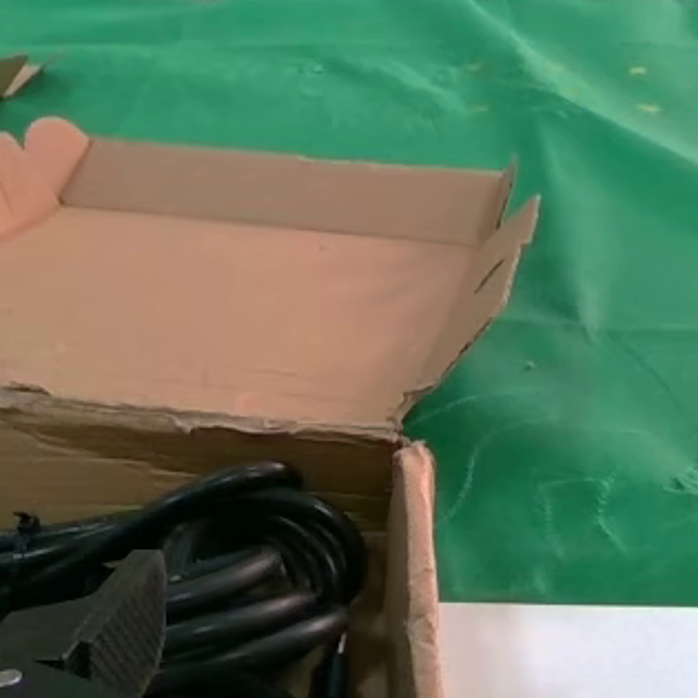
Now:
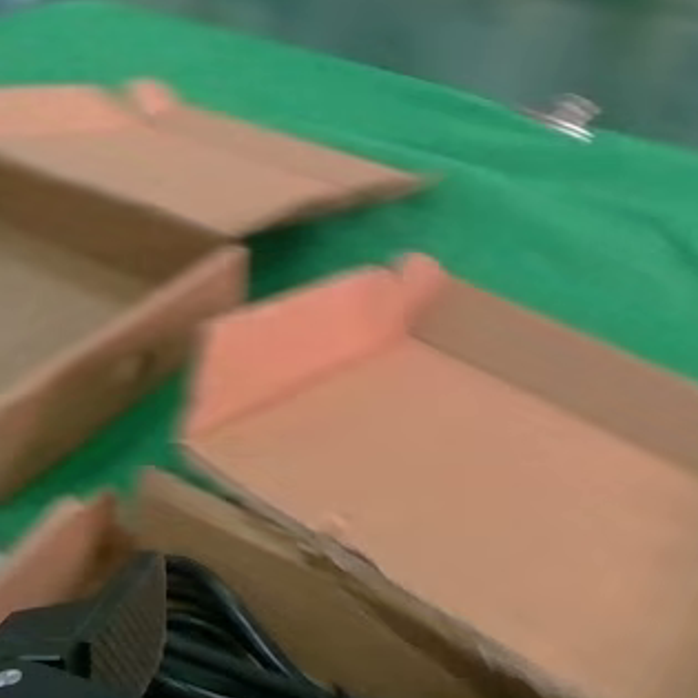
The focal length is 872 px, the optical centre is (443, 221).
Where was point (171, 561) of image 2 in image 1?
out of view
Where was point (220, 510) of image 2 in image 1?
out of view
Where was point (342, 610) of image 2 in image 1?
[19, 452]
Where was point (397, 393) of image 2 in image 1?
[52, 252]
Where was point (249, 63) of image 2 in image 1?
out of view
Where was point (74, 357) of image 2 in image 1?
out of view
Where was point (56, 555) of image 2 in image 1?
out of view
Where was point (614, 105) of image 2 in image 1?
hidden
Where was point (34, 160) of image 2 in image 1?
out of view
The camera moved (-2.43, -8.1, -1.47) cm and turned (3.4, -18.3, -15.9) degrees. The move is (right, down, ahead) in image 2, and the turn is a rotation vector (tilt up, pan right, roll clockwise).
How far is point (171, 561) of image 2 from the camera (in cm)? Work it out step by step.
Same point in image 1: out of view, so can't triangulate
Depth by eye ≈ 34.2 cm
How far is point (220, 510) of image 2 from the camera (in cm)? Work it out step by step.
Same point in image 1: out of view, so can't triangulate
Depth by eye ≈ 35.2 cm
